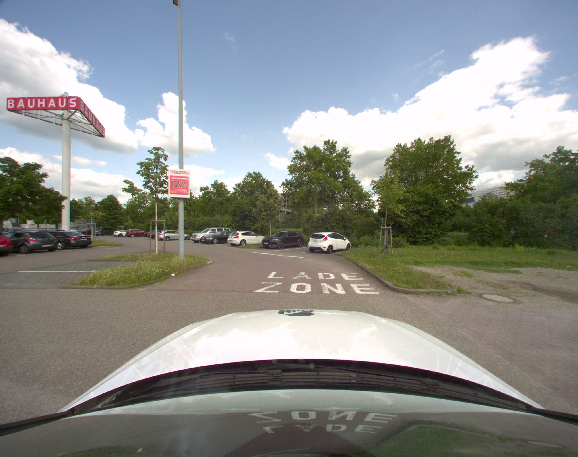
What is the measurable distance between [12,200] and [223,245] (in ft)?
51.5

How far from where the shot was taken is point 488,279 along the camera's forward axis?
6499mm

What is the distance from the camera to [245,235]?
68.9ft

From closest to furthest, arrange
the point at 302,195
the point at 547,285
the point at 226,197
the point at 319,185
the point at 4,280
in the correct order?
1. the point at 547,285
2. the point at 4,280
3. the point at 302,195
4. the point at 319,185
5. the point at 226,197

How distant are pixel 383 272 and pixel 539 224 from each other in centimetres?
1527

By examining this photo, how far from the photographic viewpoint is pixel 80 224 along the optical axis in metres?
62.8

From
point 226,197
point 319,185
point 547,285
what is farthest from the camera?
point 226,197

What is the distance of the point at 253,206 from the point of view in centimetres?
3467

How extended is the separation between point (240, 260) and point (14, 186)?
18188 millimetres

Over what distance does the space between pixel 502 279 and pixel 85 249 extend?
24846 mm

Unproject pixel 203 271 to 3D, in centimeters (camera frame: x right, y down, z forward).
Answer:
(-327, 161, 790)

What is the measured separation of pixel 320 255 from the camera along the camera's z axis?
13067 mm

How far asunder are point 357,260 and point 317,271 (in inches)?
117

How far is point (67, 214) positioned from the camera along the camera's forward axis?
3449cm

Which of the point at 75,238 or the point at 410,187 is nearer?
the point at 75,238

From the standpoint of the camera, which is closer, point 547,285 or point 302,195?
point 547,285

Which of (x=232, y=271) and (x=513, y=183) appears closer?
(x=232, y=271)

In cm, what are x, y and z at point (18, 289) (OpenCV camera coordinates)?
(-708, 158, 557)

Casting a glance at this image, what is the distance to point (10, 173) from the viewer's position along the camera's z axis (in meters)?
17.0

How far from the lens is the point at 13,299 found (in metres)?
4.70

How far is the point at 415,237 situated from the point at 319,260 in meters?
13.1

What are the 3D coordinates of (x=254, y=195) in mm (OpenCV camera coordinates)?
(-7635, -6125, 42496)

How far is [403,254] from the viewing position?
1086 cm
